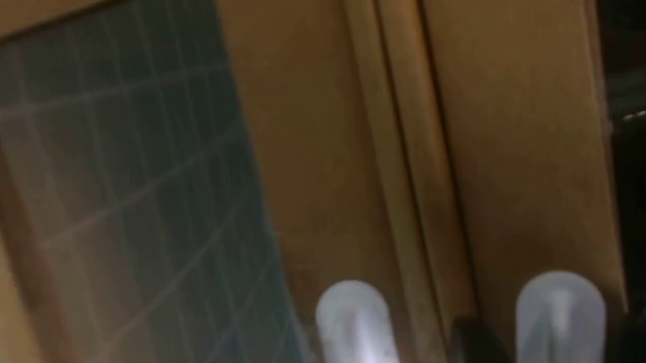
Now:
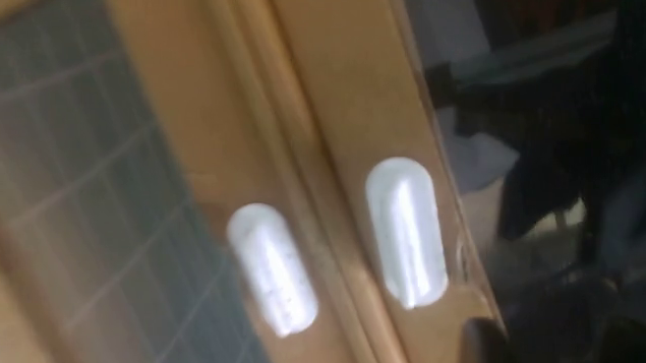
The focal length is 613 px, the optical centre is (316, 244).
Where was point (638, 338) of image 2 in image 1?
on the gripper
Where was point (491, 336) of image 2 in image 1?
on the gripper
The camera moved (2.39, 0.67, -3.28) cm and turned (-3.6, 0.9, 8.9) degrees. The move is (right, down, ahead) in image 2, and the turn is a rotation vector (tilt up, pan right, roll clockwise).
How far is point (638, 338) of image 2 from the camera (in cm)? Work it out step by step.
Same point in image 1: it moves with the camera, so can't triangulate
Estimated depth ≈ 10.6 cm
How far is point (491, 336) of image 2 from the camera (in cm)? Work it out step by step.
Same point in image 1: it moves with the camera, so can't triangulate
Estimated depth ≈ 10.5 cm
